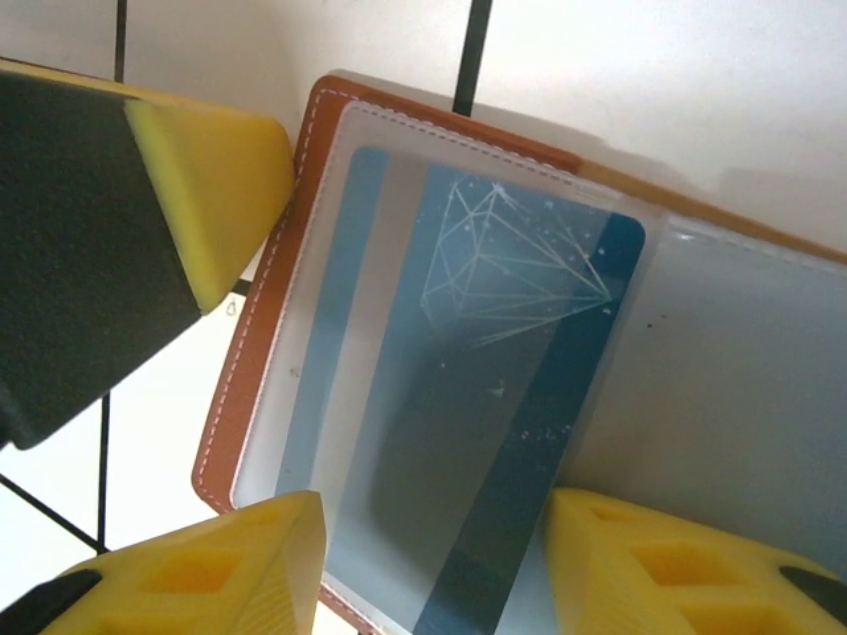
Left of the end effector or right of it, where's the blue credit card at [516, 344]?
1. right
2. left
1.

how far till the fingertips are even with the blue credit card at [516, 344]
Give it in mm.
7 mm

